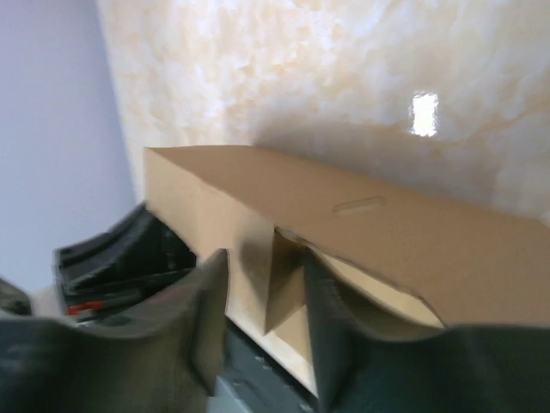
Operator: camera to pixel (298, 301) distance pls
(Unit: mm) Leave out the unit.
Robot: 149
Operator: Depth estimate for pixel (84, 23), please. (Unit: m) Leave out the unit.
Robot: 0.615
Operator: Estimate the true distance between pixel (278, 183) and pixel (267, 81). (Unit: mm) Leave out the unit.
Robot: 122
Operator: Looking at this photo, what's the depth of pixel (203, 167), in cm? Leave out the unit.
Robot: 20.8
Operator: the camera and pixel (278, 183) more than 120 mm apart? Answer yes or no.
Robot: yes
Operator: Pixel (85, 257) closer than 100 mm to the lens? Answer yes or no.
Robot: no
